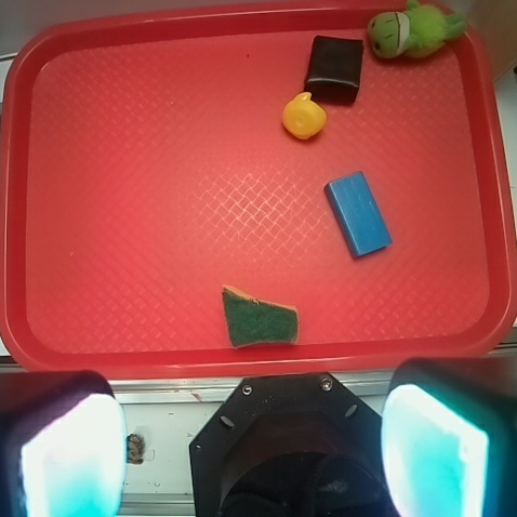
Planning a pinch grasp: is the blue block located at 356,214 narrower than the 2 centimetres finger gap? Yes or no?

No.

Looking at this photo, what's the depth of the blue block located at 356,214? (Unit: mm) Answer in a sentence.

The depth of the blue block located at 356,214 is 270 millimetres.

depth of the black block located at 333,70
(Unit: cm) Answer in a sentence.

The depth of the black block located at 333,70 is 27.5 centimetres.

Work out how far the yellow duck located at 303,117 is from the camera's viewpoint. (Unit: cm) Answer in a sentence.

In this image, the depth of the yellow duck located at 303,117 is roughly 27.6 centimetres.

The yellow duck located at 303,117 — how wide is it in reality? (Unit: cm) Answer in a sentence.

The breadth of the yellow duck located at 303,117 is about 3.0 centimetres.

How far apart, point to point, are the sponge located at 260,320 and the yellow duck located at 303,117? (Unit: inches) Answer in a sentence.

Going straight from the sponge located at 260,320 to the yellow duck located at 303,117 covers 6.3 inches.

